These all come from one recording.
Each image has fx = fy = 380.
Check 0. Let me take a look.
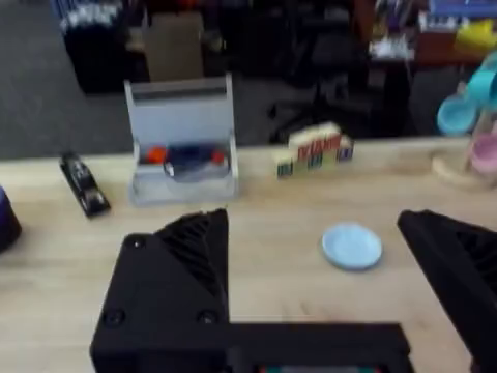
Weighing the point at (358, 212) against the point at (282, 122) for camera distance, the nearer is the point at (358, 212).
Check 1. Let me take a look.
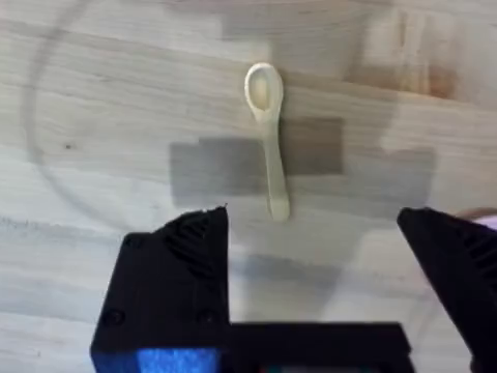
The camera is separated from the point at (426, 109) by 25.6 cm.
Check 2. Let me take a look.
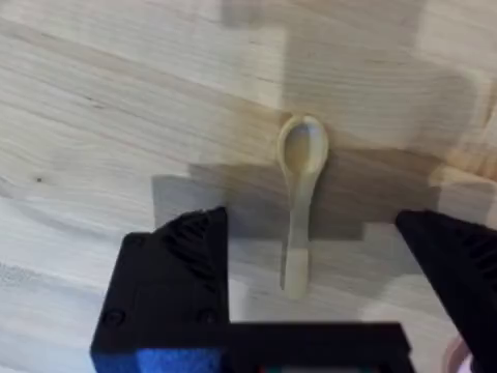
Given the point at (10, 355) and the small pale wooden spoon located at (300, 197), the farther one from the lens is the point at (10, 355).
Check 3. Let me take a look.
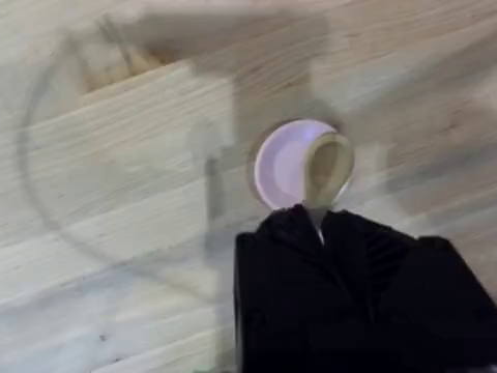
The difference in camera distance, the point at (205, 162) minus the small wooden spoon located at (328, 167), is 10.9 cm.
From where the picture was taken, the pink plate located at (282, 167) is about 30.8 cm away.
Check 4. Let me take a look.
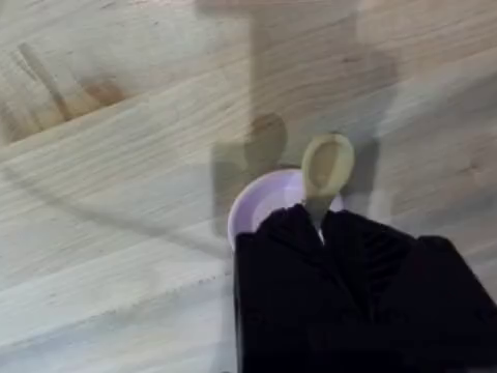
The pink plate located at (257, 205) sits 24.6 cm from the camera.
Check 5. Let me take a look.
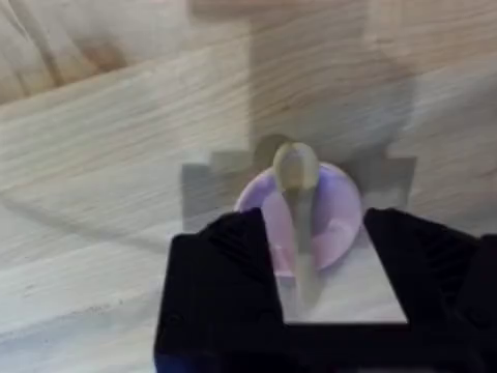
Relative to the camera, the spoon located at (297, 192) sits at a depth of 21.6 cm.
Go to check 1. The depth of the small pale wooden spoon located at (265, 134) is 25.7 cm.
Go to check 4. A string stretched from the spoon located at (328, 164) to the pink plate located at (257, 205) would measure 6.7 cm.
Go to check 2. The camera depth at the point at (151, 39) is 16.9 cm.
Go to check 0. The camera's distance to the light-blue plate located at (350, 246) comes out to 53.4 cm.
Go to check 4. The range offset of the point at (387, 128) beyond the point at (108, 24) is 4.6 cm.
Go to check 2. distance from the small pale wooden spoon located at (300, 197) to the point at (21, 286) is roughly 17.7 cm
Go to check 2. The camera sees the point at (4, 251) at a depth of 21.4 cm.
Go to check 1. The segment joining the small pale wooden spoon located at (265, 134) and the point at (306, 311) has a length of 15.4 cm.
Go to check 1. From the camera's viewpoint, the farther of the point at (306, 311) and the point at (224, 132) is the point at (306, 311).
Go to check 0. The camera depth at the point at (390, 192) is 63.2 cm.
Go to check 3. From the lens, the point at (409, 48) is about 30.2 cm away.
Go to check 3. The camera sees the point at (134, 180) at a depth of 29.8 cm.
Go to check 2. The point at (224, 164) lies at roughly 19.5 cm from the camera.
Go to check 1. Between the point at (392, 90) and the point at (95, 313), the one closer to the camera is the point at (392, 90).
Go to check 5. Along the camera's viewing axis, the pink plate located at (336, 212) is 23.4 cm out.
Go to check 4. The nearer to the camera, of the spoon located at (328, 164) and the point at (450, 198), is the spoon located at (328, 164).
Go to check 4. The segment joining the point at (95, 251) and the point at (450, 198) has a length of 24.9 cm.
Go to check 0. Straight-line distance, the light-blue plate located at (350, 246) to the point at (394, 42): 115.1 cm.
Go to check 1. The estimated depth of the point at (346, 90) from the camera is 25.0 cm.
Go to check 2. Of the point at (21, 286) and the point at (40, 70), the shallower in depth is the point at (40, 70).
